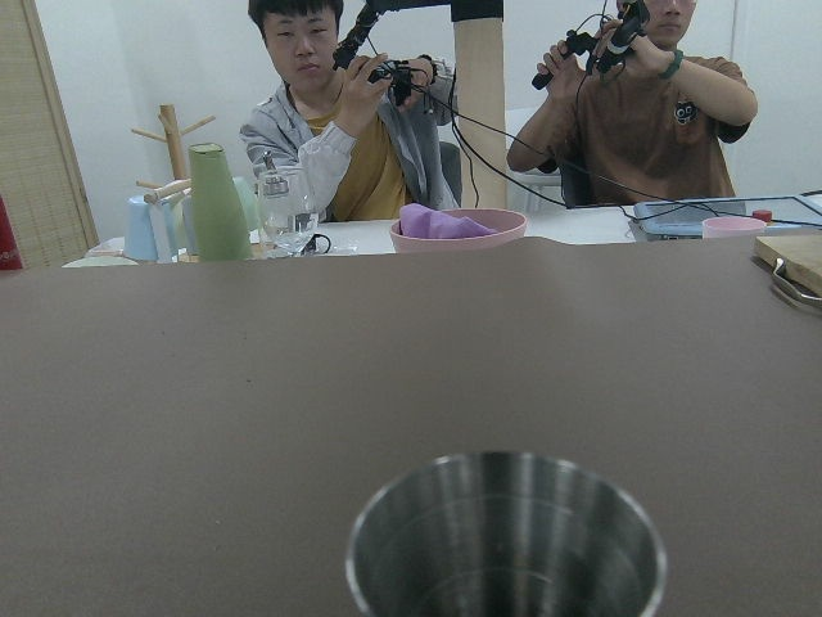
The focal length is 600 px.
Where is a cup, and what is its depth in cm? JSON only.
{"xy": [501, 534], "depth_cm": 11.4}
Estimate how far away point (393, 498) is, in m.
0.106
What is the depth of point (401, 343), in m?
0.453
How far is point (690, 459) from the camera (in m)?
0.293
